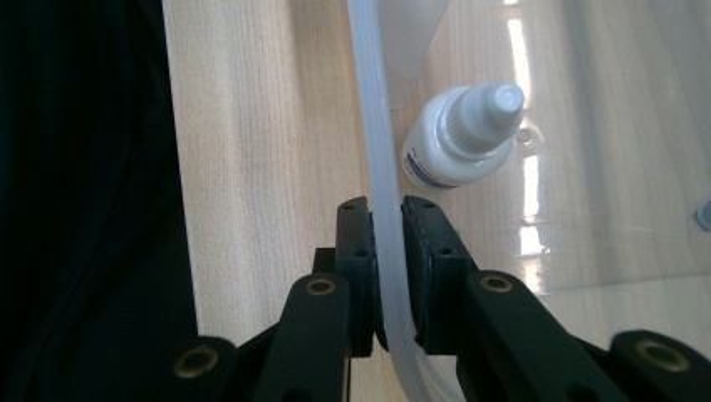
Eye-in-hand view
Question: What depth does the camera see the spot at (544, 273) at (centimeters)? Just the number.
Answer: 16.5

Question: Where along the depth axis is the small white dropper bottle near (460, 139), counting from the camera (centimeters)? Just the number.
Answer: 9.8

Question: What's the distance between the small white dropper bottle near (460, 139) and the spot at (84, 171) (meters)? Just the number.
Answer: 0.206

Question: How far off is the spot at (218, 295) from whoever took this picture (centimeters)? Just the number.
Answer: 16.6

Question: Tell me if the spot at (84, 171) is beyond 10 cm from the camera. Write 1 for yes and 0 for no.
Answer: 1

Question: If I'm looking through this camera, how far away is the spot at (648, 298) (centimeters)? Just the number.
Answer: 16.5

